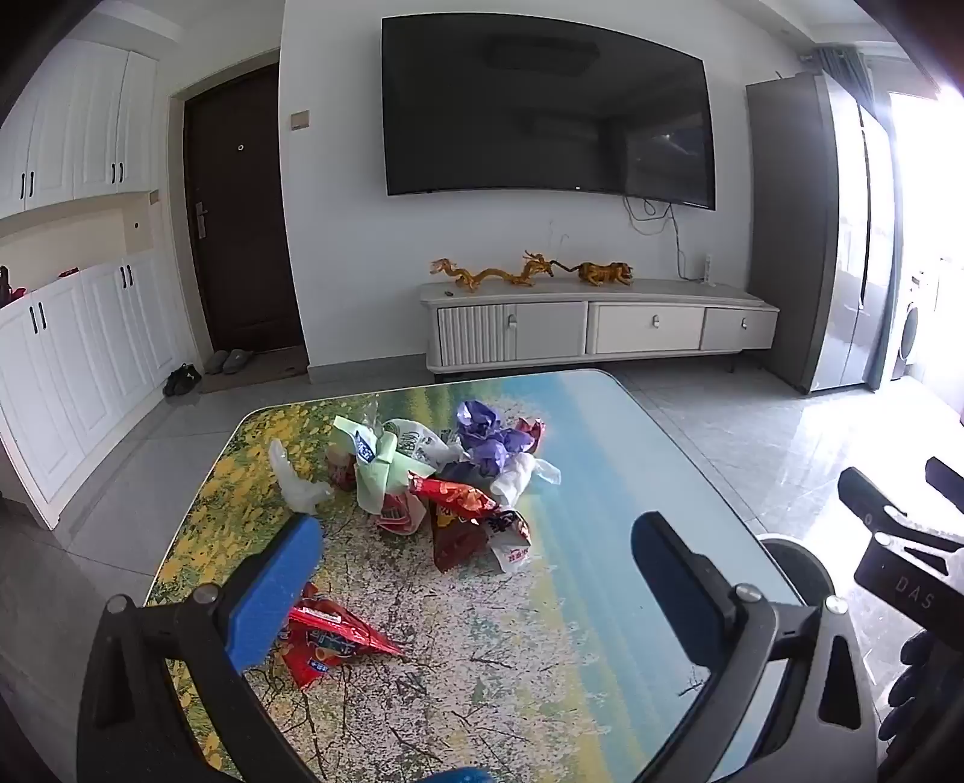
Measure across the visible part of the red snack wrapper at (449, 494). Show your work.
Actual size ≈ 6.7 cm
Opposite edges: (410, 477), (488, 511)
Size in pixels = √((488 - 410)² + (511 - 477)²) = 85 px
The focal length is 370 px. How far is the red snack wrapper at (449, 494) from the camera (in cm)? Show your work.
Depth = focal length × actual size / size in pixels = 370 × 6.7 / 85 = 29.2 cm
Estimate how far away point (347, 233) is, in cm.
139.3
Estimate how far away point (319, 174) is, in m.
1.255
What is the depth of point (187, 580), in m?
0.243
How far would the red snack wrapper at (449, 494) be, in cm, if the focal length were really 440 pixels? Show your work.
Depth = focal length × actual size / size in pixels = 440 × 6.7 / 85 = 34.7 cm
